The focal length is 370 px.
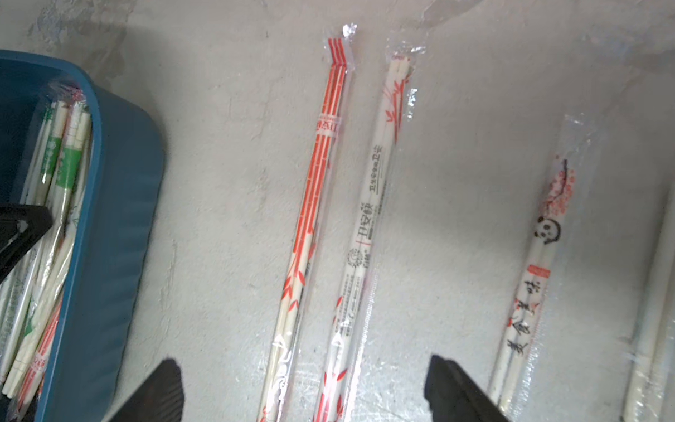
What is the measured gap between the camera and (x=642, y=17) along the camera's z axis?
0.18m

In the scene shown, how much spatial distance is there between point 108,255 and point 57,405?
78 mm

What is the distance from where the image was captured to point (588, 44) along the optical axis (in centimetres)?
18.8

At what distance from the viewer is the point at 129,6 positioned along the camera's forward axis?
0.27m

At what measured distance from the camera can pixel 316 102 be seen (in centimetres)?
22.6

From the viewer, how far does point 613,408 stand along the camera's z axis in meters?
0.18

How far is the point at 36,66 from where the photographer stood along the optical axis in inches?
8.35

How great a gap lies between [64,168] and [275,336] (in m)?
0.19

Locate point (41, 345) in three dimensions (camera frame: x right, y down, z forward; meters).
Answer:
(-0.214, 0.090, 0.262)

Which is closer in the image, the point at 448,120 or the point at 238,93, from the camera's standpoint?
the point at 448,120

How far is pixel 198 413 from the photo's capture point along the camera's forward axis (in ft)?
0.80

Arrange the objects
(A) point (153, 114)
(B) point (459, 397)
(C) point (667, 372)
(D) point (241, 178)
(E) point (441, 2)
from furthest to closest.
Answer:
(A) point (153, 114), (D) point (241, 178), (E) point (441, 2), (C) point (667, 372), (B) point (459, 397)

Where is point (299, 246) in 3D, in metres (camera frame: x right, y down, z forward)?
(-0.024, 0.018, 0.223)

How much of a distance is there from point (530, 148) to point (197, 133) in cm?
20.2

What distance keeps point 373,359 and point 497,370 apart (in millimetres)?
61

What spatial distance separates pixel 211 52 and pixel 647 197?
0.839ft

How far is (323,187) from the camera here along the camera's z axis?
223mm

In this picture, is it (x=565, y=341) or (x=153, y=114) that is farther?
(x=153, y=114)

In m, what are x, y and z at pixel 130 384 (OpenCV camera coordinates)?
(-0.146, 0.112, 0.261)

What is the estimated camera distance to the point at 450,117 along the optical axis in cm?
20.5

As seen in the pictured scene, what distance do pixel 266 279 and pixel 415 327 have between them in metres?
0.09

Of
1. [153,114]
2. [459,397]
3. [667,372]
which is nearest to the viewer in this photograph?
[459,397]

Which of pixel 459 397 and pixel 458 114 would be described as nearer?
pixel 459 397
